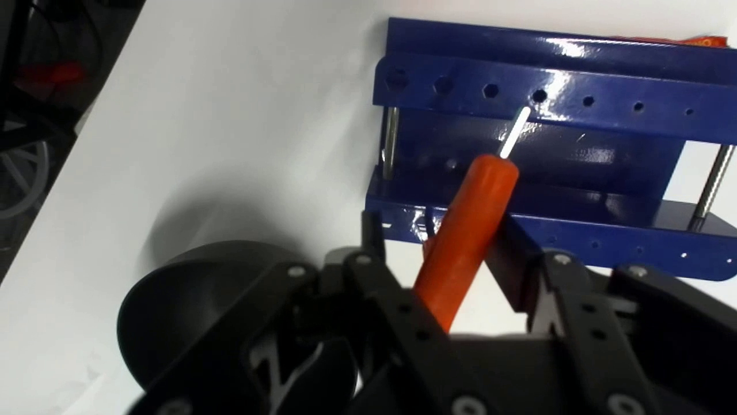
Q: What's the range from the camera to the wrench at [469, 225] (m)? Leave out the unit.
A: 0.156
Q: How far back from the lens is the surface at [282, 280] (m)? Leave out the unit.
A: 0.110
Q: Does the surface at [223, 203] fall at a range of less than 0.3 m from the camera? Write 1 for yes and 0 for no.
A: 0
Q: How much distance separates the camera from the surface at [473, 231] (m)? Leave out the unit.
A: 0.156
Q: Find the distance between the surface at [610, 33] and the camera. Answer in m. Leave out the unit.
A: 0.289
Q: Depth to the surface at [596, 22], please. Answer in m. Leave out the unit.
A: 0.288
